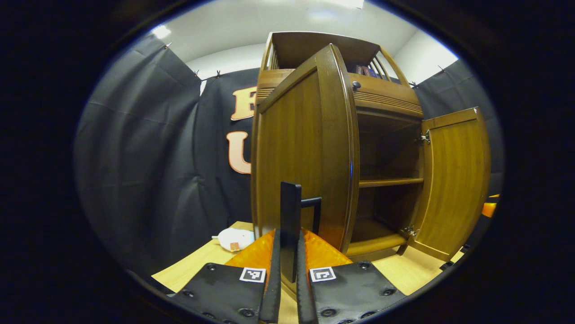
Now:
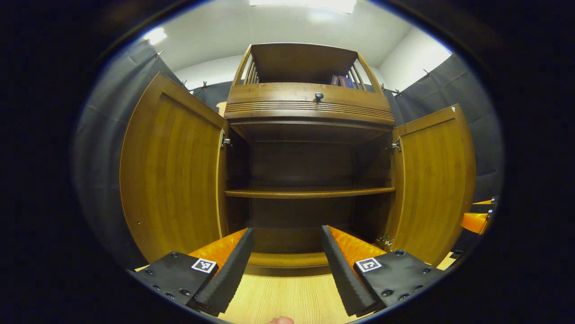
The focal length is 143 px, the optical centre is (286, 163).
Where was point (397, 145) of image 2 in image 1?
[426, 137]
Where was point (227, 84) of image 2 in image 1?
[242, 73]
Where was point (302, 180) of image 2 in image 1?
hidden
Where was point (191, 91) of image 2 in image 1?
[204, 80]
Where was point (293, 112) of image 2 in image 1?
hidden
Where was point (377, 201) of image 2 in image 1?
[403, 192]
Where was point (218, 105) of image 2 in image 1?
[235, 93]
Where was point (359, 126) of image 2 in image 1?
[392, 117]
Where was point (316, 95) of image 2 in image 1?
[353, 84]
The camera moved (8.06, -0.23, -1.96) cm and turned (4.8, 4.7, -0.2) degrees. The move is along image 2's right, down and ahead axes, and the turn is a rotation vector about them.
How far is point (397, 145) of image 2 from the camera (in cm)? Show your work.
Same point in image 1: (426, 137)
Lens distortion: too large to triangulate
Depth by eye ≈ 37.0 cm
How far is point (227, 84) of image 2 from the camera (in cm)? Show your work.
Same point in image 1: (242, 73)
Lens distortion: too large to triangulate
Depth by eye ≈ 111.8 cm
